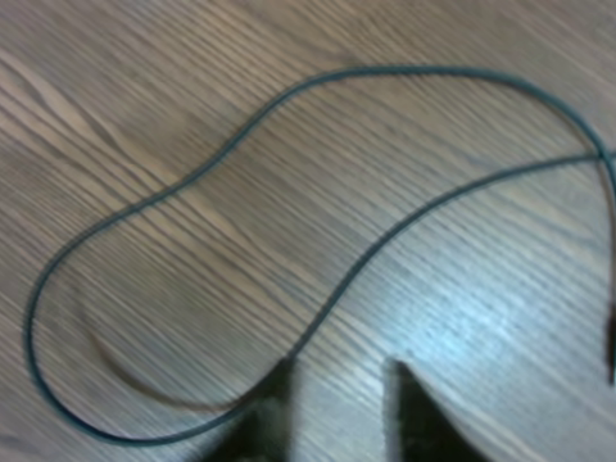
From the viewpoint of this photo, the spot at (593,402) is 0.230 m away.
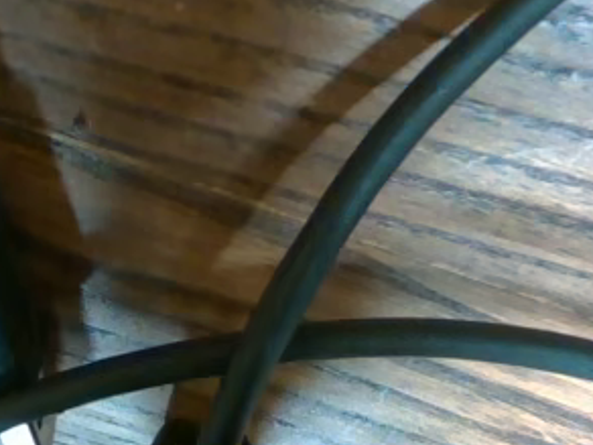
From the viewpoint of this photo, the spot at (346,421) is 0.093 m away.
